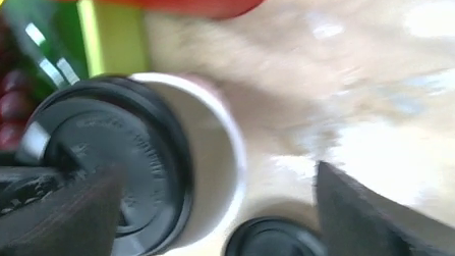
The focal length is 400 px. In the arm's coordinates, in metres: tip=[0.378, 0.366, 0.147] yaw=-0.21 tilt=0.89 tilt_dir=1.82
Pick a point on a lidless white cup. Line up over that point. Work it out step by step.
Lidless white cup: pixel (217, 145)
Where the gripper would land: (315, 132)
Offset right in the picture ≈ -0.019 m
Offset up in the picture ≈ 0.004 m
Picture right, in the arm's axes = (cos(yaw), sin(yaw)) = (cos(-0.21), sin(-0.21)) = (0.978, -0.208)
Picture up, in the arm's axes = (-sin(yaw), cos(yaw)) = (0.208, 0.978)
Move = offset right × picture right + offset up × picture up = -0.019 × (0.978, -0.208) + 0.004 × (0.208, 0.978) = (-0.018, 0.008) m
New position = tip + move = (0.378, 0.366) + (-0.018, 0.008) = (0.360, 0.374) m
Length of the move = √((-0.018)² + 0.008²) = 0.01970 m
Lined up already (within 0.02 m)? 0.01970 < 0.02, so yes
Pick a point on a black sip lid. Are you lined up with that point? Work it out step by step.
Black sip lid: pixel (99, 122)
Where the gripper would land: (315, 132)
Offset right in the picture ≈ -0.057 m
Offset up in the picture ≈ 0.017 m
Picture right, in the arm's axes = (cos(yaw), sin(yaw)) = (cos(-0.21), sin(-0.21)) = (0.978, -0.208)
Picture up, in the arm's axes = (-sin(yaw), cos(yaw)) = (0.208, 0.978)
Move = offset right × picture right + offset up × picture up = -0.057 × (0.978, -0.208) + 0.017 × (0.208, 0.978) = (-0.052, 0.028) m
New position = tip + move = (0.378, 0.366) + (-0.052, 0.028) = (0.326, 0.394) m
Length of the move = √((-0.052)² + 0.028²) = 0.059 m
Lined up (within 0.02 m)? 0.059 ≥ 0.02, so no
